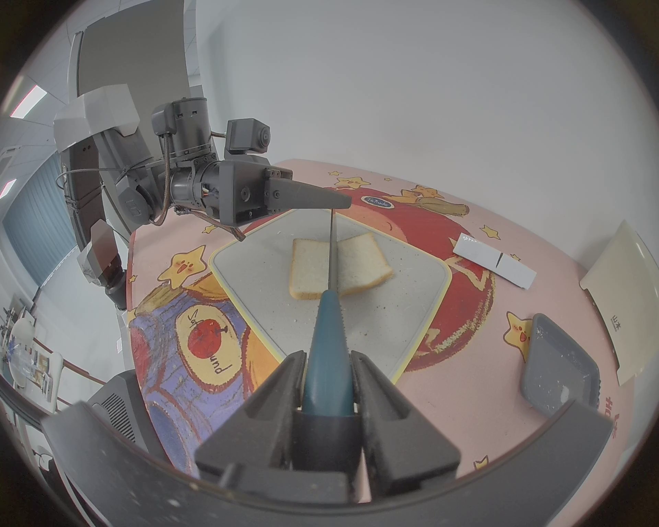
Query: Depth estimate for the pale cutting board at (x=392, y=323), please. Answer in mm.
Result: I'd estimate 151 mm.
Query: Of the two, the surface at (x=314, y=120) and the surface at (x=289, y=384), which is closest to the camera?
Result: That's the surface at (x=289, y=384).
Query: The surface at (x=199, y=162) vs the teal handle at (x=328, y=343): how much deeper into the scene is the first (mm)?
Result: Estimated 70 mm.
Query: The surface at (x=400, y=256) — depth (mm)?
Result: It's about 211 mm away.
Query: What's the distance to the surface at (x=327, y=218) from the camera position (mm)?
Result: Its depth is about 282 mm.
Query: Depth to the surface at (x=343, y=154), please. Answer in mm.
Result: Its depth is about 491 mm.
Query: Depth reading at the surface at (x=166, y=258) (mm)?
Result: The camera is 234 mm from the surface at (x=166, y=258).
